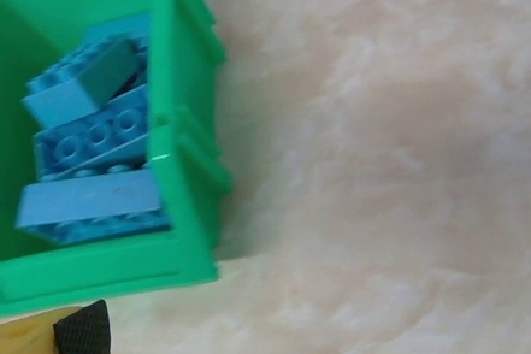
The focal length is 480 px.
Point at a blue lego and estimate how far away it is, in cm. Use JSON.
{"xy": [90, 206], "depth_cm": 19.9}
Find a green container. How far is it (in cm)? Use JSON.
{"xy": [29, 13], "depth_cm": 27.6}
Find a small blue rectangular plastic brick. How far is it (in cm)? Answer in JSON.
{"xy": [77, 86], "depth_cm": 22.6}
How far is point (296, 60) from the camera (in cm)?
29.4
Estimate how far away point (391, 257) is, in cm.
23.1
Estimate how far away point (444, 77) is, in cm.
26.9
